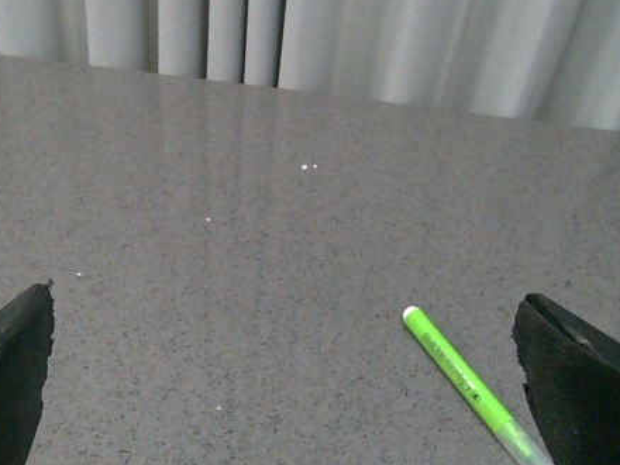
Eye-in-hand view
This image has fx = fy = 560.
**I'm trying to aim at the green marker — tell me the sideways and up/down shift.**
Go 0.154 meters right and 0.219 meters down.

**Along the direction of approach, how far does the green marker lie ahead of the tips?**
0.138 meters or so.

